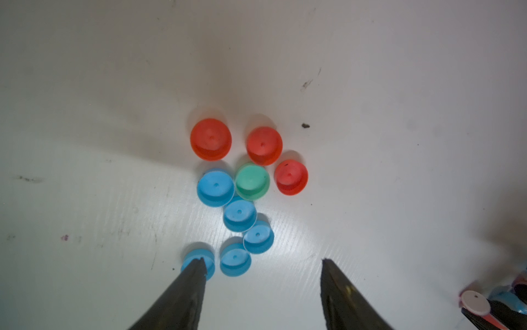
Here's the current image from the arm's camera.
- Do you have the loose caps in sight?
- Yes.
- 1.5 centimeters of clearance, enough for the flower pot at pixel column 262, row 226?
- Not in frame.
